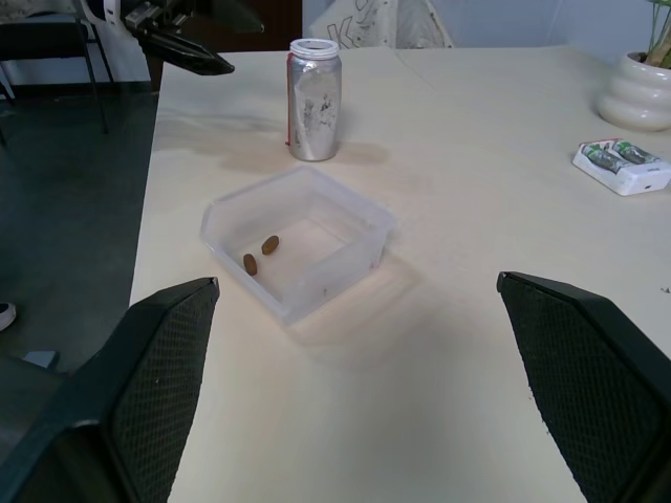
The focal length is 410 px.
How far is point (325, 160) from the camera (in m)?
0.440
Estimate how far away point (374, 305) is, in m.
0.289
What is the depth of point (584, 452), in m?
0.071
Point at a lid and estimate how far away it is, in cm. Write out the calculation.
Pixel: (306, 47)
Endpoints: (290, 48), (338, 48)
Size in pixels = 338 - 290 = 48 px
True size ≈ 4.3 cm
Depth = focal length × true size / size in pixels = 410 × 4.3 / 48 = 36.7 cm
